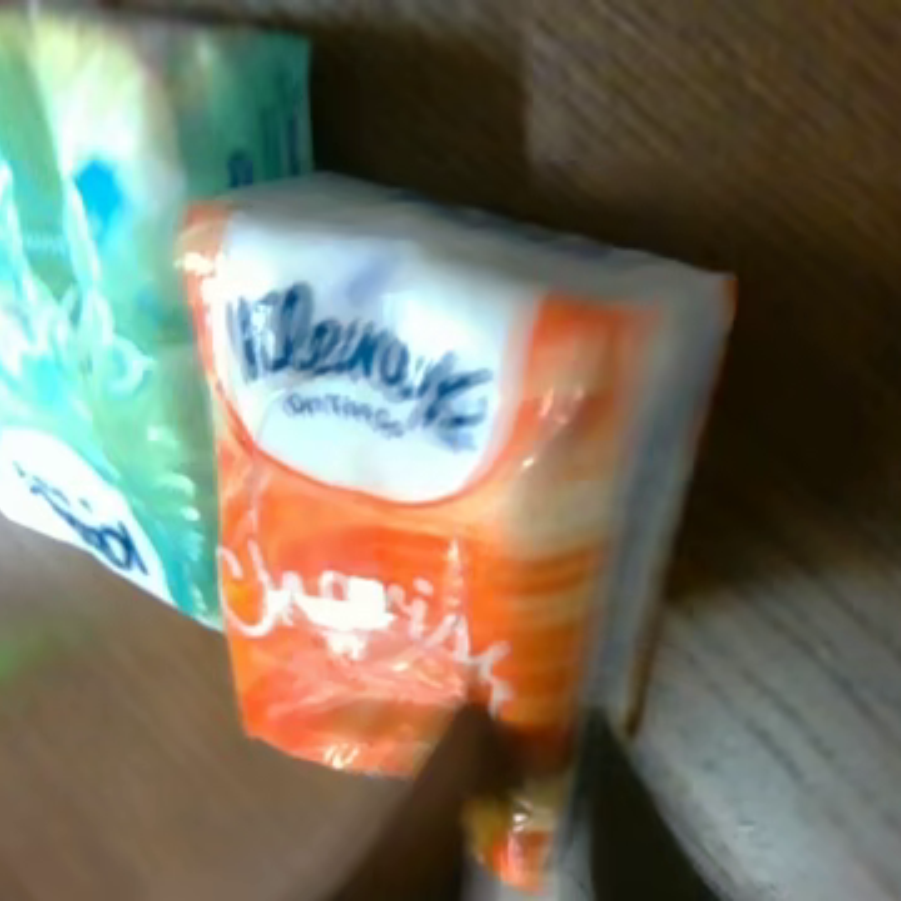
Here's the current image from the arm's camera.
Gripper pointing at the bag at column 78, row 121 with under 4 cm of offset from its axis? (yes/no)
no
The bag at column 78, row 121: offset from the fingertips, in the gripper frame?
4.9 cm to the left / 6.7 cm up / 2.3 cm forward
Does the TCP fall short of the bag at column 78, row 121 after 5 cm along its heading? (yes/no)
no
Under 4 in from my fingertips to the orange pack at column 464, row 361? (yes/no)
yes
